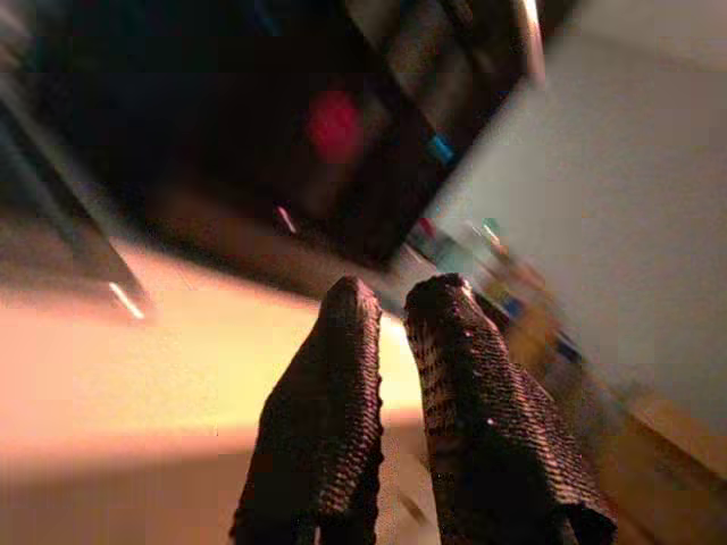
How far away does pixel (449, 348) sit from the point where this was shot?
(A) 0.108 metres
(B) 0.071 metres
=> (B) 0.071 metres
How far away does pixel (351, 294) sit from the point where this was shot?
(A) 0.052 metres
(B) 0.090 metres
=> (B) 0.090 metres
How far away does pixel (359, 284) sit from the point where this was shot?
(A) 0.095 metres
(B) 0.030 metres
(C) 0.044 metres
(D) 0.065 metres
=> (A) 0.095 metres
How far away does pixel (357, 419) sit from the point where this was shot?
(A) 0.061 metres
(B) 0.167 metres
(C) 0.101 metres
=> (A) 0.061 metres
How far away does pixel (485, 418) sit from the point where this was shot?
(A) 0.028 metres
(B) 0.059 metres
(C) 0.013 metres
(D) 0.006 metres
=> (B) 0.059 metres
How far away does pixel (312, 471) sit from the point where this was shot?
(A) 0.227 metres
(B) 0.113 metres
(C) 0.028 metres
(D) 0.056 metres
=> (D) 0.056 metres
